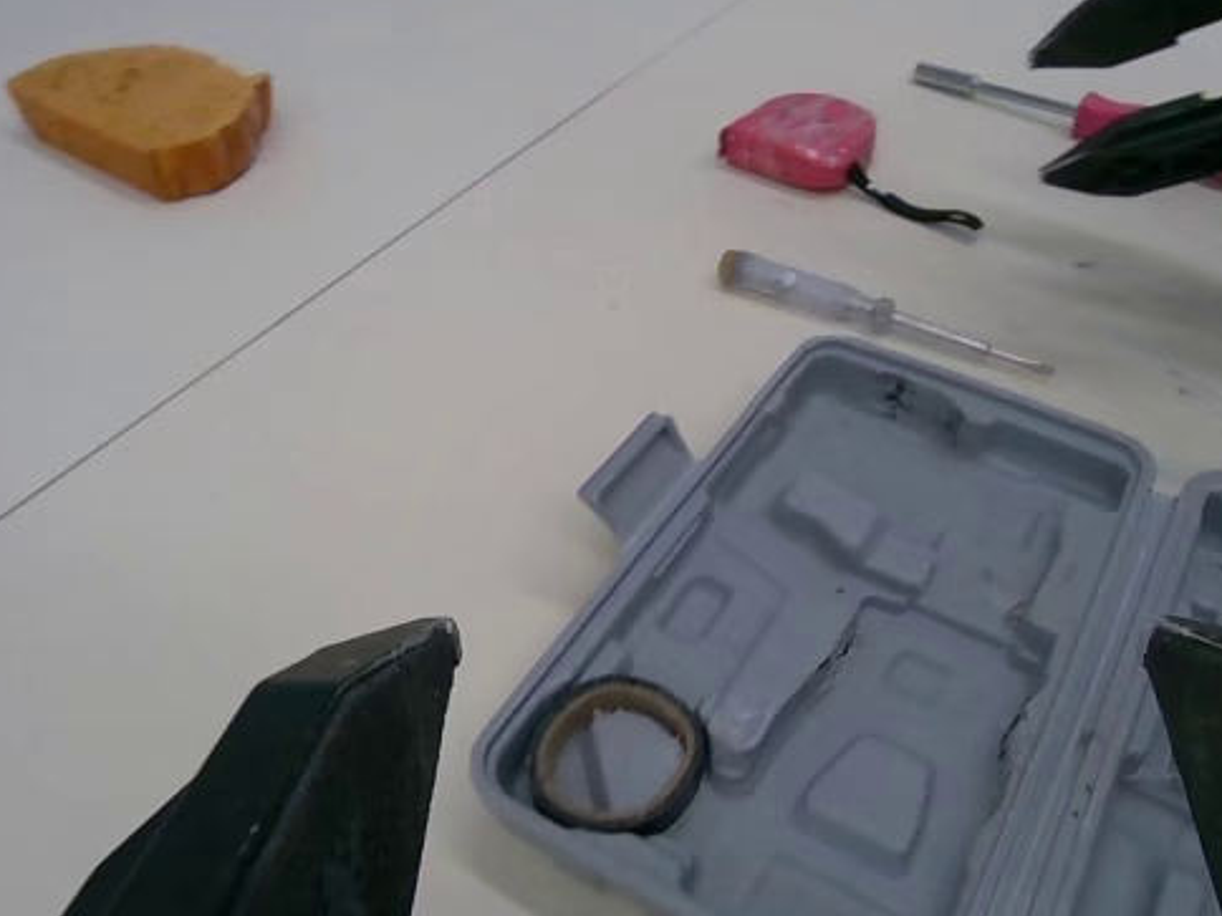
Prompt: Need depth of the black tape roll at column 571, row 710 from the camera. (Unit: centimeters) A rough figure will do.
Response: 24 cm

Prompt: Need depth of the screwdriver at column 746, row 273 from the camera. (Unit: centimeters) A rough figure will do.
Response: 38 cm

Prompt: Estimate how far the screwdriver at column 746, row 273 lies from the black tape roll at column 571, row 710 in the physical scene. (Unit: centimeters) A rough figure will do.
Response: 21 cm

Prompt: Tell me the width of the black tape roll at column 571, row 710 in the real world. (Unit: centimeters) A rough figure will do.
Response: 4 cm

